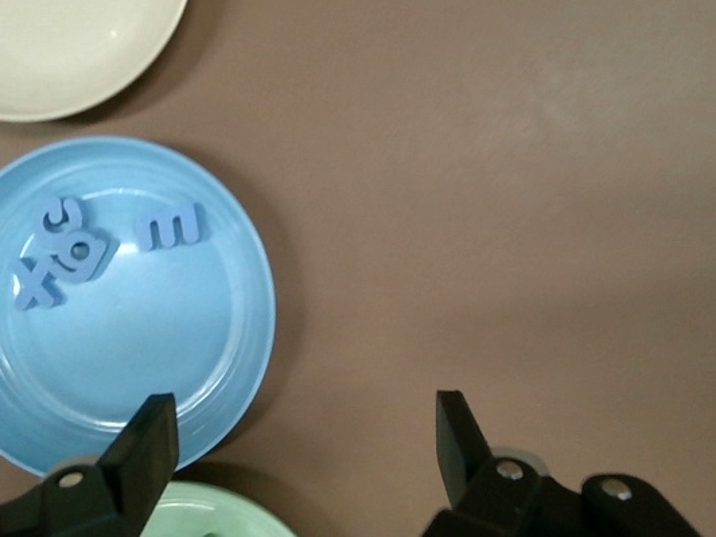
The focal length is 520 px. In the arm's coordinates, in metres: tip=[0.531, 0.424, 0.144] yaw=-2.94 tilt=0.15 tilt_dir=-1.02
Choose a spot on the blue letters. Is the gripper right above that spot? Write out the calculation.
Blue letters: pixel (69, 255)
Spot straight below the gripper: (334, 321)
Offset right in the picture ≈ -0.157 m
Offset up in the picture ≈ 0.042 m
Picture right, in the arm's axes = (cos(yaw), sin(yaw)) = (cos(-2.94), sin(-2.94)) = (-0.980, -0.200)
Picture up, in the arm's axes = (-sin(yaw), cos(yaw)) = (0.200, -0.980)
Move = offset right × picture right + offset up × picture up = -0.157 × (-0.980, -0.200) + 0.042 × (0.200, -0.980) = (0.162, -0.010) m
Goal = tip + move = (0.531, 0.424) + (0.162, -0.010) = (0.693, 0.414) m
Distance to move = √(0.162² + (-0.010)²) = 0.162 m
Lined up (within 0.02 m)? 0.162 ≥ 0.02, so no
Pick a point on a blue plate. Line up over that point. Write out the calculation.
Blue plate: pixel (123, 355)
Spot straight below the gripper: (334, 321)
Offset right in the picture ≈ -0.129 m
Offset up in the picture ≈ -0.020 m
Picture right, in the arm's axes = (cos(yaw), sin(yaw)) = (cos(-2.94), sin(-2.94)) = (-0.980, -0.200)
Picture up, in the arm's axes = (-sin(yaw), cos(yaw)) = (0.200, -0.980)
Move = offset right × picture right + offset up × picture up = -0.129 × (-0.980, -0.200) + (-0.020) × (0.200, -0.980) = (0.122, 0.045) m
Goal = tip + move = (0.531, 0.424) + (0.122, 0.045) = (0.653, 0.469) m
Distance to move = √(0.122² + 0.045²) = 0.130 m
Lined up already (within 0.02 m)? 0.130 ≥ 0.02, so no
